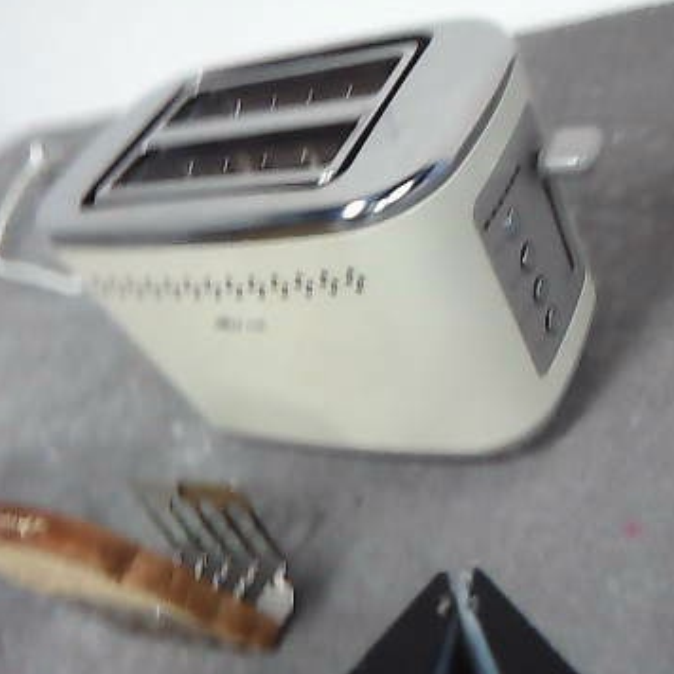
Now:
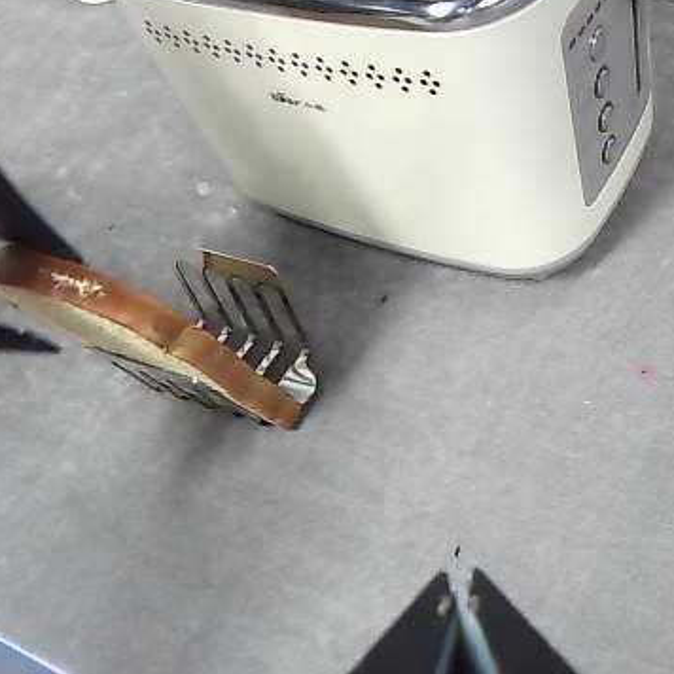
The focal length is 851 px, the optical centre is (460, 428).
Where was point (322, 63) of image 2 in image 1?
[254, 283]
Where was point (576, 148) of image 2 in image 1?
[515, 322]
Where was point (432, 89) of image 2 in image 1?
[359, 286]
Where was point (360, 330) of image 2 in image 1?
[337, 538]
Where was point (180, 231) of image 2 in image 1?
[157, 473]
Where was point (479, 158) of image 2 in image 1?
[420, 342]
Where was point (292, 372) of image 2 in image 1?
[269, 591]
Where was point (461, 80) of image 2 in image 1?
[384, 273]
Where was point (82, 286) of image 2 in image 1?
[24, 526]
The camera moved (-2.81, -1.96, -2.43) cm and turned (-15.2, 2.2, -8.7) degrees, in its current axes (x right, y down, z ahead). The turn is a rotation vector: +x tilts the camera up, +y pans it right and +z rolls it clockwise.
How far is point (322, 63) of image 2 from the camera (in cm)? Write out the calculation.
Match in image 1: (254, 283)
Lens distortion: small
Corrected for the turn = (254, 283) rotated by (15.2, -2.2, 8.7) degrees = (243, -5)
Shift in x = 243 − 322 = -79 px
Pixels from centre = 243 − 460 = -217 px
Depth = (focal length × move right − pixels from centre × move ahead) ÷ shift = (851 × (-2.81) − (-217) × (-2.43)) ÷ (-79) = (-2391.31 − 527.31) ÷ (-79) = -2918.62 ÷ (-79) = 36.9 cm
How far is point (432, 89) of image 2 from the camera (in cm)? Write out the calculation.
Match in image 1: (359, 286)
Lens distortion: small
Corrected for the turn = (359, 286) rotated by (15.2, -2.2, 8.7) degrees = (358, 18)
Shift in x = 358 − 432 = -74 px
Pixels from centre = 358 − 460 = -102 px
Depth = (focal length × move right − pixels from centre × move ahead) ÷ shift = (851 × (-2.81) − (-102) × (-2.43)) ÷ (-74) = (-2391.31 − 247.86) ÷ (-74) = -2639.17 ÷ (-74) = 35.7 cm
